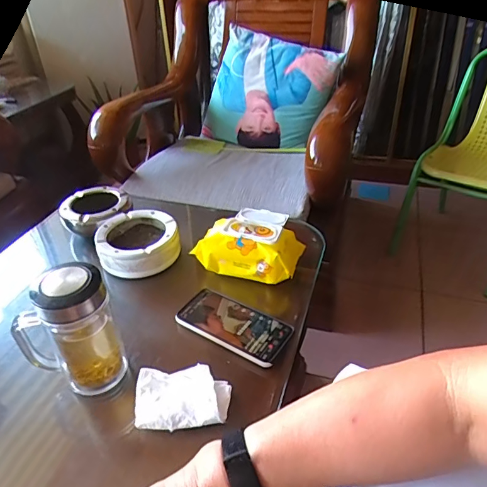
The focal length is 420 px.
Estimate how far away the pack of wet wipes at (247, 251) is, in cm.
72.1
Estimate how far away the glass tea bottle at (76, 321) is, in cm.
51.3
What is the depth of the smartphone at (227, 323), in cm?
61.1
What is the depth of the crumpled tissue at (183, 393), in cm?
50.5
